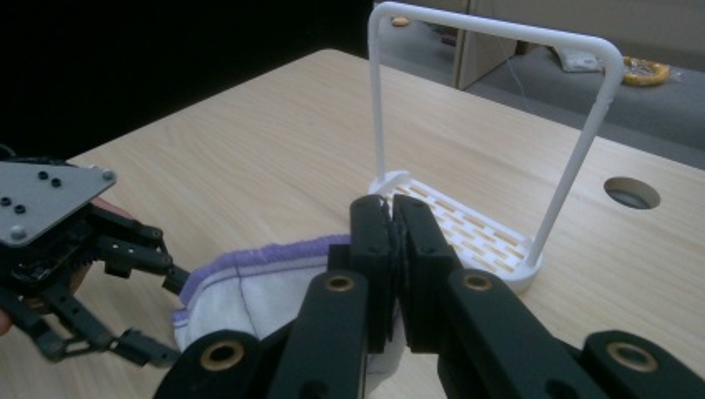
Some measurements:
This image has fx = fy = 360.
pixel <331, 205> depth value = 38.0 cm.
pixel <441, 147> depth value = 44.2 cm.
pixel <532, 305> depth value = 28.4 cm.
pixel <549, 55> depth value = 194.2 cm.
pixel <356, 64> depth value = 62.5 cm.
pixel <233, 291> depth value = 13.4 cm.
